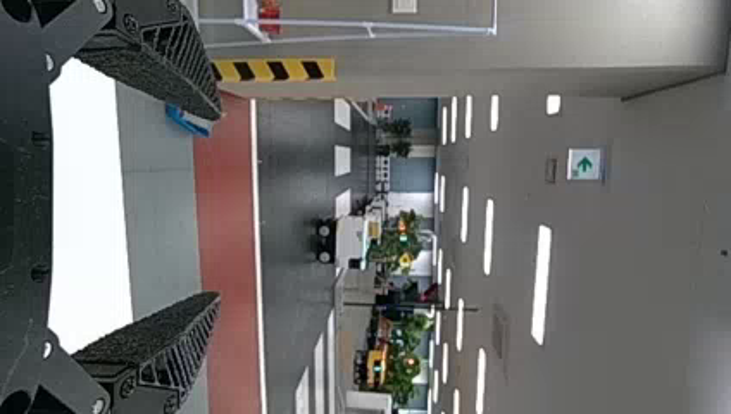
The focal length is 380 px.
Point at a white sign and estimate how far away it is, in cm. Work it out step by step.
Position in the image: (585, 159)
Endpoints: (568, 164), (602, 164)
Span in the image = 602 - 568 = 34 px
Actual span ≈ 24.3 cm
Distance = focal length · actual span / span in the image = 380 · 24.3 / 34 = 271.6 cm
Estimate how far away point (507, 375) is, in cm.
513.0
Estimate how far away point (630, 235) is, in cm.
248.5
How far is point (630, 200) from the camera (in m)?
2.491
